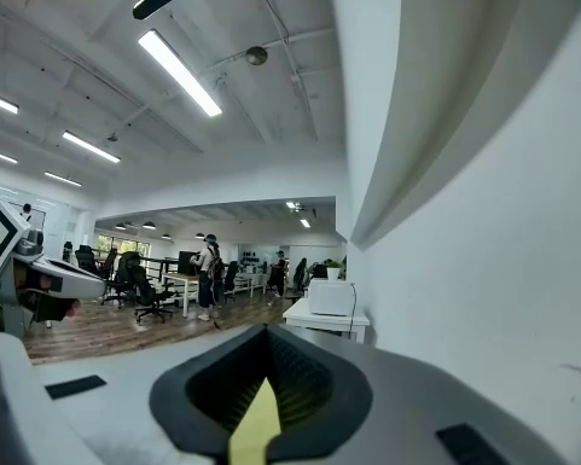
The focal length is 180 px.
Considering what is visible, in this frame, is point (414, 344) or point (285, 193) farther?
point (285, 193)

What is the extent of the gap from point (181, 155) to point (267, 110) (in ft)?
7.915

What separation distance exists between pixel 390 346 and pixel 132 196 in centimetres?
579.9

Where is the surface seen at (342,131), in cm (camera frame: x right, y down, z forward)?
(79.5, -150.1, 249.2)

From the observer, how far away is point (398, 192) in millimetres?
816

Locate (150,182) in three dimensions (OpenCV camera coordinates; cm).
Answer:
(-342.0, -124.1, 364.4)

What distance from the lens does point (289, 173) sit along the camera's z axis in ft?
9.040

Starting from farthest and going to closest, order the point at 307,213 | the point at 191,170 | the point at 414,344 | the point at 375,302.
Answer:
the point at 307,213 > the point at 191,170 > the point at 375,302 > the point at 414,344

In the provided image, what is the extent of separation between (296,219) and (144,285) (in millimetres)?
4042

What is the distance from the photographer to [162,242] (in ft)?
15.916

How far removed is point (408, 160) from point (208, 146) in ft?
12.153

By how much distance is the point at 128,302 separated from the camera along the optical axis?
2736mm

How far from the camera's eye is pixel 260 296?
5.372m

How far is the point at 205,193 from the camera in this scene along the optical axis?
3.130 meters

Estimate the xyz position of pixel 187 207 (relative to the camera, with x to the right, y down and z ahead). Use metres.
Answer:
(-2.029, -0.510, 3.256)

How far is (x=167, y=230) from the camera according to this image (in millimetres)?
5008

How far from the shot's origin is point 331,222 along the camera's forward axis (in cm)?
511.7

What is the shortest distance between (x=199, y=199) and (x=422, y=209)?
3401 mm

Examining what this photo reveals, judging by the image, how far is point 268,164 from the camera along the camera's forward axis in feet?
9.467

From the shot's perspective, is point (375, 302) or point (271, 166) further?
point (271, 166)

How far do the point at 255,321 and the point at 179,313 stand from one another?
1.447m

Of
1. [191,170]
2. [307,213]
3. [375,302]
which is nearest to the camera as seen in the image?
[375,302]

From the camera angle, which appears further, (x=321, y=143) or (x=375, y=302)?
(x=321, y=143)
